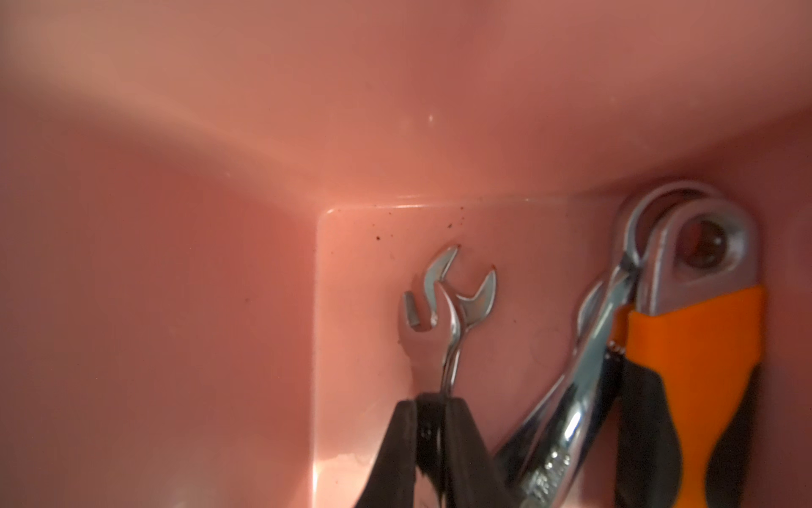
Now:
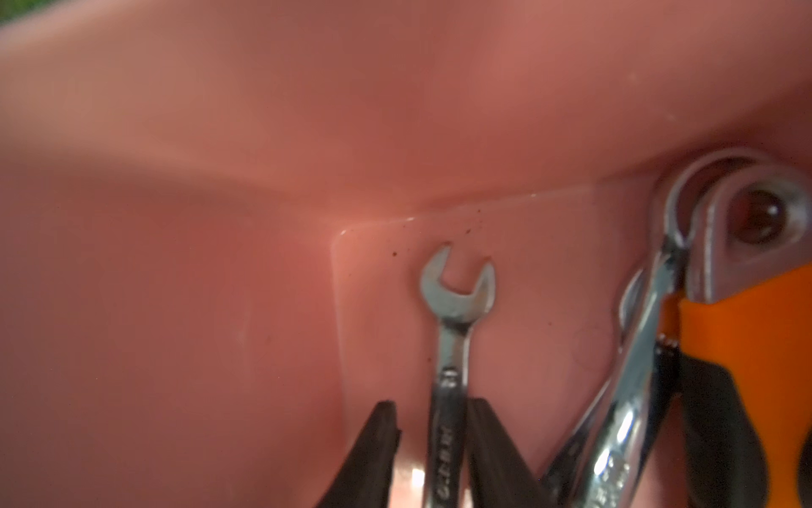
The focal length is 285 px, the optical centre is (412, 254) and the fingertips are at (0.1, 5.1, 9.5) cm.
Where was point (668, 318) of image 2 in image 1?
[619, 328]
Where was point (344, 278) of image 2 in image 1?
[326, 255]
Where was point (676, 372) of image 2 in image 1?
[620, 377]
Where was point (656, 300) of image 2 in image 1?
[611, 310]
